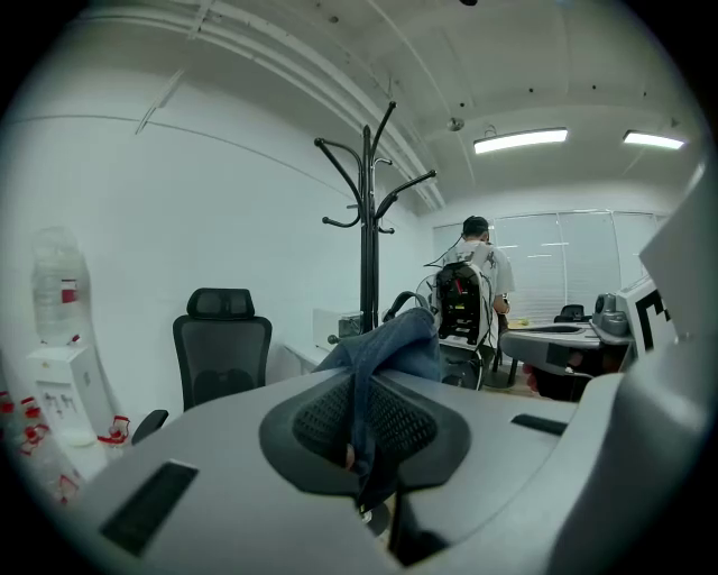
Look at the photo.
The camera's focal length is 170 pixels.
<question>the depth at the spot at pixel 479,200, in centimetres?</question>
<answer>Estimated at 262.9 centimetres.</answer>
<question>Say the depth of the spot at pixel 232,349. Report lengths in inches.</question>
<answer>Close to 29.8 inches.</answer>
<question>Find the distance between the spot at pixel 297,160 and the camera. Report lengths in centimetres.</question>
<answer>About 128.6 centimetres from the camera.</answer>
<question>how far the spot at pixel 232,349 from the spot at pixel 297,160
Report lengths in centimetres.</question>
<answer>Estimated: 158.4 centimetres.</answer>
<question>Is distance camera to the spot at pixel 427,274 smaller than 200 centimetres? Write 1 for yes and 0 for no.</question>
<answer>0</answer>
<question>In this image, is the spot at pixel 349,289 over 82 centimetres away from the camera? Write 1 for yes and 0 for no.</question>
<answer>1</answer>
